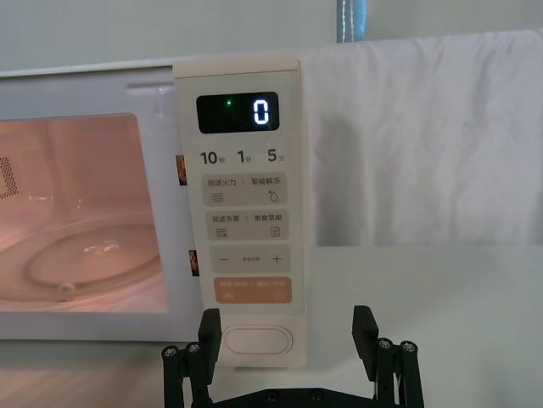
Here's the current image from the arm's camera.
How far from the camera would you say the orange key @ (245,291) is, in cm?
25.5 cm
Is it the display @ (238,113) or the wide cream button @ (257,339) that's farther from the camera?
the wide cream button
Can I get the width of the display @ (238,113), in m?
0.024 m
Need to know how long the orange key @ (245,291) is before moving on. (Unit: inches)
2.3 in
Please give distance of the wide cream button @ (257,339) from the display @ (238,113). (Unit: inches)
6.9 in
